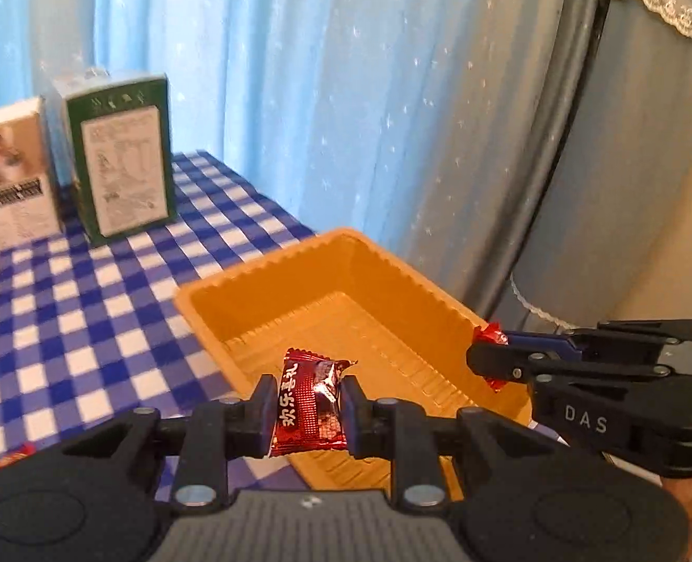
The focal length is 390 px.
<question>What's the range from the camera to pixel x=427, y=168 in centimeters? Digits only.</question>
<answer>110.7</answer>
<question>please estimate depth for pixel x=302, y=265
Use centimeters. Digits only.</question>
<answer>39.3</answer>
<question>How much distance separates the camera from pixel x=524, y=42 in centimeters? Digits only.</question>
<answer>83.5</answer>
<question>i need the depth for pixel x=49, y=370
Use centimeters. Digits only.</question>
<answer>28.3</answer>
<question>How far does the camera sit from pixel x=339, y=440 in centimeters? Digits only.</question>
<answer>13.6</answer>
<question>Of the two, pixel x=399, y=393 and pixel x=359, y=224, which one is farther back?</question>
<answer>pixel x=359, y=224</answer>
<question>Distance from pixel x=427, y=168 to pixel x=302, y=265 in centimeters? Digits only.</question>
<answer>83.2</answer>
